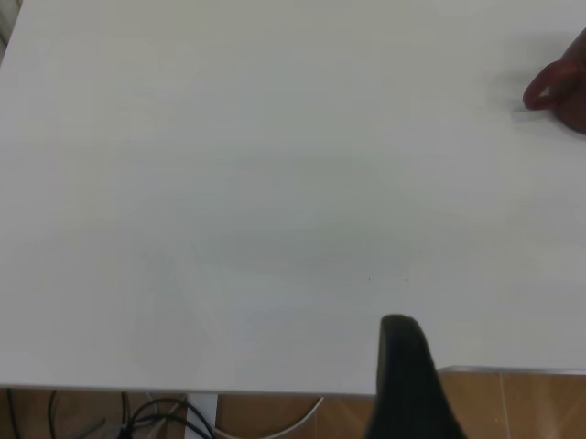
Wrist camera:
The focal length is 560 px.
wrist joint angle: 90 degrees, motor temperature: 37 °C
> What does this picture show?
It shows a mostly empty white tabletop seen from above, with a dark red object partly in view at the upper right, a black gripper finger at the bottom, and cables below the table's edge.
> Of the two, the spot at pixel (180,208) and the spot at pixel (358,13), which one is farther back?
The spot at pixel (358,13).
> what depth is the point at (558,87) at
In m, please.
0.525 m.
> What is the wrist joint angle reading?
The wrist joint angle is 90 degrees.
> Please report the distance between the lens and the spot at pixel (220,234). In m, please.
0.524 m.
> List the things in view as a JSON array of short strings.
["white tabletop", "dark red object", "black gripper finger", "cables", "brown floor"]
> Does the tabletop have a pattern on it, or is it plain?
The tabletop is plain white with no obvious pattern.
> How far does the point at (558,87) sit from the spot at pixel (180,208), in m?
0.371 m.
